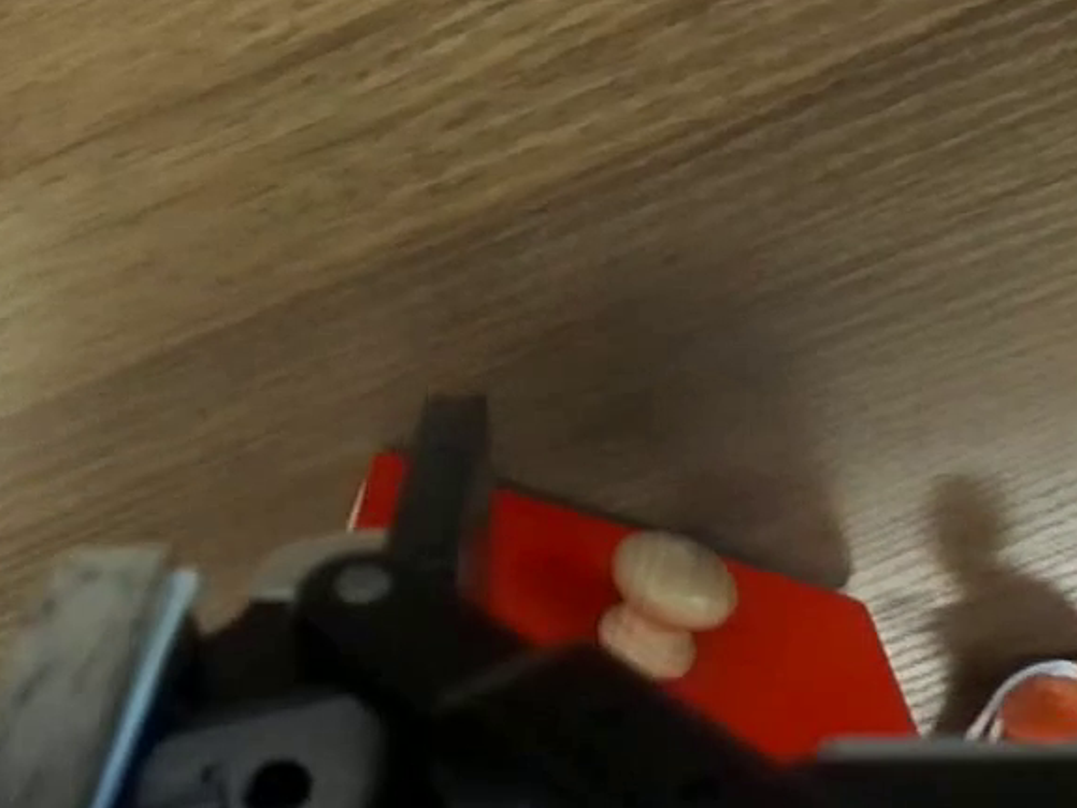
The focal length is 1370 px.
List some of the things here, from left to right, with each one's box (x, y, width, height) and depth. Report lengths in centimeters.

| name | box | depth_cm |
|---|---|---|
| red box | [353, 453, 563, 308] | 27.8 |
| beige knob | [613, 531, 124, 99] | 27.7 |

